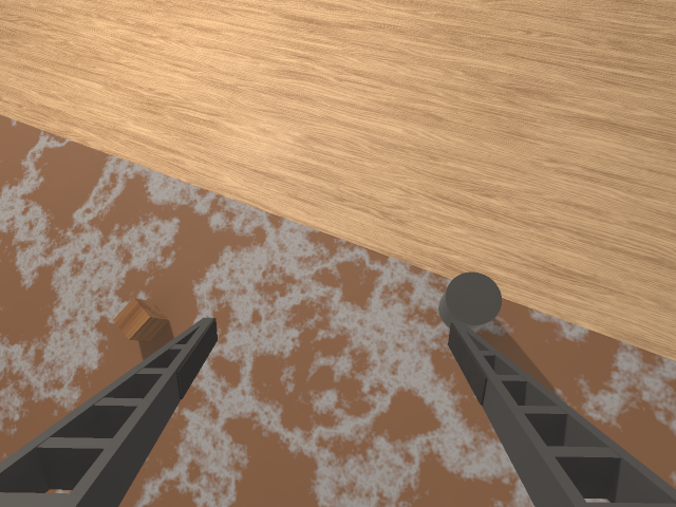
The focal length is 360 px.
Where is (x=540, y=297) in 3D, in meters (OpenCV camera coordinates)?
(0.602, 0.130, 1.067)

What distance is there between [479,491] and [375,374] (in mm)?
121

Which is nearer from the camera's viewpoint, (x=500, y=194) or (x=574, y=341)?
(x=574, y=341)

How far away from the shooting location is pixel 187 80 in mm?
1572

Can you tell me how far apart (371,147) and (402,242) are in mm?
383

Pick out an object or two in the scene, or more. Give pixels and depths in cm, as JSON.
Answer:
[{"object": "cube", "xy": [141, 320], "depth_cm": 35.6}, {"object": "cylinder", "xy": [470, 300], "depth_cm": 26.7}]

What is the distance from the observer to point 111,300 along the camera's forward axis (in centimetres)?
40.3

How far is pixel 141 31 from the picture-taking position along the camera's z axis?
1717 millimetres

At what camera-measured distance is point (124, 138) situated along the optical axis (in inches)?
60.97

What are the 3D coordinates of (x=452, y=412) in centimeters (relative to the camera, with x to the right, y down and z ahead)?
(9.9, 13.7, 30.9)

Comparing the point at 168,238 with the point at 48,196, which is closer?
the point at 168,238

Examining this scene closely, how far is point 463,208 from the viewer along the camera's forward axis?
1184 millimetres

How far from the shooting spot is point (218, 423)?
1.128 feet

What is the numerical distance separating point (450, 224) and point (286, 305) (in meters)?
0.929

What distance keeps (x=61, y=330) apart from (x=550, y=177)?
1.295 metres

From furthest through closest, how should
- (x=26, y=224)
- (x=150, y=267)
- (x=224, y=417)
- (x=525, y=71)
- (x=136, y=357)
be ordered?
1. (x=525, y=71)
2. (x=26, y=224)
3. (x=150, y=267)
4. (x=136, y=357)
5. (x=224, y=417)

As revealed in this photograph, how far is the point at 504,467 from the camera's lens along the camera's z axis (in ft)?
0.955

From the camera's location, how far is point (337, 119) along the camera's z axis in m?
1.371
